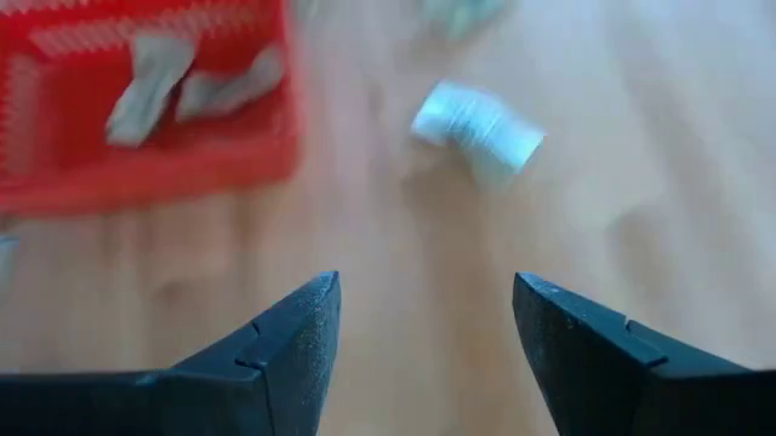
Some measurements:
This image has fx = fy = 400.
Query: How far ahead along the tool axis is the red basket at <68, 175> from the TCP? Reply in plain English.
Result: Moving straight along its axis, the tool tip reaches the level of the red basket at <68, 175> after 41 millimetres.
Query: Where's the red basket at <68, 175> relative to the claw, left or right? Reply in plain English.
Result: In the photo, the red basket at <68, 175> is found to the left of the gripper.
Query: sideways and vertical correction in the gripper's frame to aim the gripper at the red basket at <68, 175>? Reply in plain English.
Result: The sideways and vertical offset from the gripper's axis to the red basket at <68, 175> is 128 millimetres to the left and 21 millimetres up.
